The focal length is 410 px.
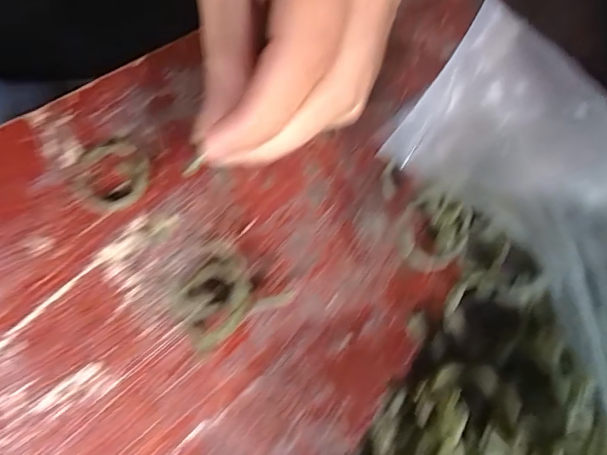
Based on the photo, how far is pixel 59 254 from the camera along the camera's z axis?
5.54 inches

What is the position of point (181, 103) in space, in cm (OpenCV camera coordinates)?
(-4.5, -4.6, 15.5)

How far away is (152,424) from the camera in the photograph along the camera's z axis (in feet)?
0.410

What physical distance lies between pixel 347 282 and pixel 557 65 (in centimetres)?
8.3

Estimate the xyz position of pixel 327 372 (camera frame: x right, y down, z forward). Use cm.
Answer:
(0.8, 4.5, 12.8)

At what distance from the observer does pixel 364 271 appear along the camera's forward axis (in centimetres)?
13.7

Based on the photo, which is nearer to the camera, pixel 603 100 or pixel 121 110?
pixel 603 100

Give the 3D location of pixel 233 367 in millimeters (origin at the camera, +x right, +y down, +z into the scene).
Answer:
(-22, 44, 129)

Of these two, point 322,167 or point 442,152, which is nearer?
point 442,152

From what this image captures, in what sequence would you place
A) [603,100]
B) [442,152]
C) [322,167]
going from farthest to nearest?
1. [322,167]
2. [442,152]
3. [603,100]

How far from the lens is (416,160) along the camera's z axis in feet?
0.436

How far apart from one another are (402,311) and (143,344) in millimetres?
83

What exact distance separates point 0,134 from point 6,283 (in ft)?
0.186

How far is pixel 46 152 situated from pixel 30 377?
3.02 inches

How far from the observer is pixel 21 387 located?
5.11 inches

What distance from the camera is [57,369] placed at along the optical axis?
13.1 centimetres

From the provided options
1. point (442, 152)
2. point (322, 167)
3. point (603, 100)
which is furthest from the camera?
point (322, 167)

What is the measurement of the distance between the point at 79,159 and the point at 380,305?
117mm

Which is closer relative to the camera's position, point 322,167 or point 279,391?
point 279,391

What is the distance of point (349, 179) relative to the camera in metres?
0.146

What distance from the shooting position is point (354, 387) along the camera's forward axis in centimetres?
12.6

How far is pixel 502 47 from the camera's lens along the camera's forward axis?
4.29 inches

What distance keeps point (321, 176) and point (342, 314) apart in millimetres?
49
